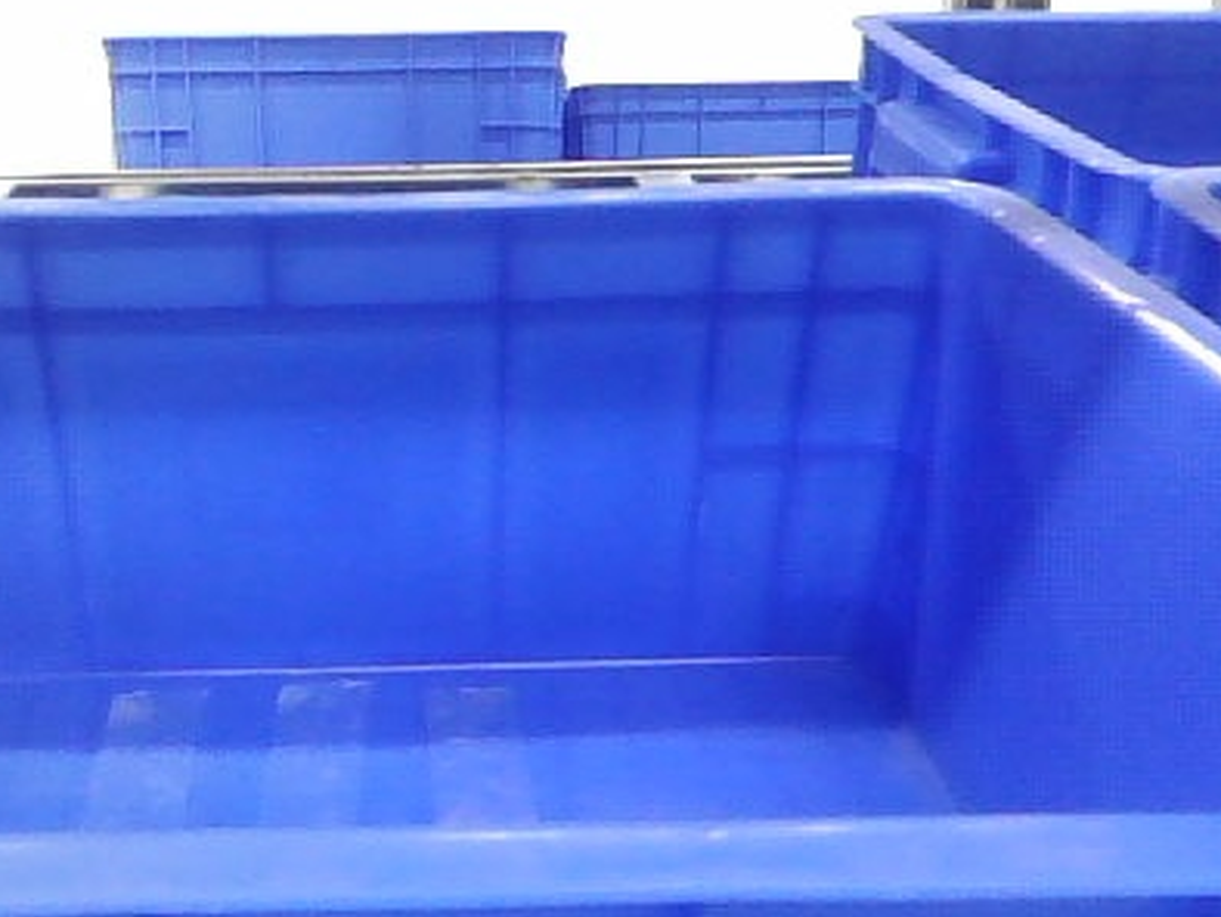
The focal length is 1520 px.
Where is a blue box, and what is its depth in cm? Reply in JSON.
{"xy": [271, 97], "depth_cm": 130.9}
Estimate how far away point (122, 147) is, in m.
1.309
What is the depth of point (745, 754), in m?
0.478
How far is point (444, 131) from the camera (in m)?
1.352
